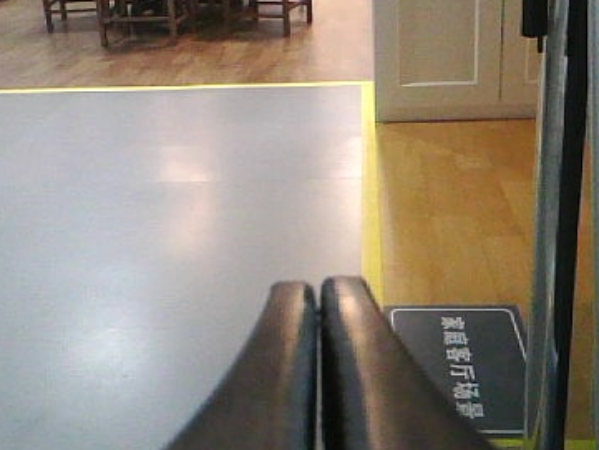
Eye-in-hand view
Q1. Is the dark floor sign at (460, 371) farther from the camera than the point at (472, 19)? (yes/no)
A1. No

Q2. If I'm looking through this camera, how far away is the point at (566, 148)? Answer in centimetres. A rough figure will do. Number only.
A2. 99

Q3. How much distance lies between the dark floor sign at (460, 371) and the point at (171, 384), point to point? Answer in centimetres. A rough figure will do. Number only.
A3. 60

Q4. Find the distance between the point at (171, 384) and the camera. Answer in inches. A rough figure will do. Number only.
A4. 70

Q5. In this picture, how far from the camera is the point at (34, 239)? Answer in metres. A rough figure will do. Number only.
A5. 2.45

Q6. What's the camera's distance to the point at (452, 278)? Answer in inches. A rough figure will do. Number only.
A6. 82

